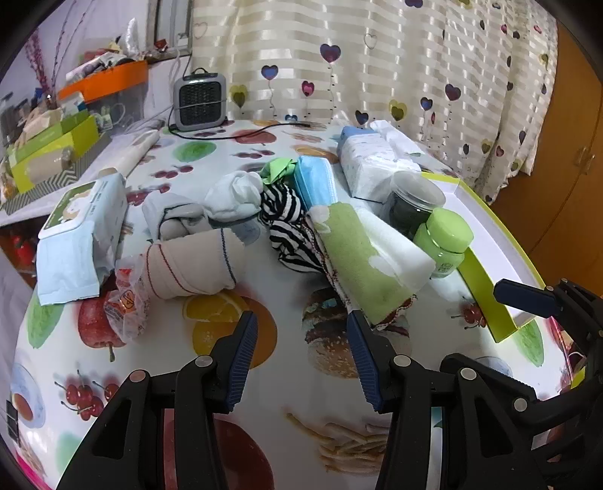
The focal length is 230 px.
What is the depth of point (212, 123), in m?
0.437
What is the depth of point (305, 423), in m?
0.124
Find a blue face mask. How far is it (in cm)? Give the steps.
Pixel: (315, 181)
Opposite edges: (295, 185), (333, 176)
Size in pixels = sqrt((333 - 295)**2 + (185 - 176)**2) = 39 px
Real size ~ 4.2 cm
Distance = focal length * real size / size in pixels = 230 * 4.2 / 39 = 24.8 cm
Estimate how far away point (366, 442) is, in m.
0.115
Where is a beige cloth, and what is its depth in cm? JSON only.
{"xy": [206, 262], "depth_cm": 15.0}
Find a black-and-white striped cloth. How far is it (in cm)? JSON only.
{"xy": [281, 213], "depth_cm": 21.7}
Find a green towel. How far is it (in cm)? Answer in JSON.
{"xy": [377, 293], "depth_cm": 15.7}
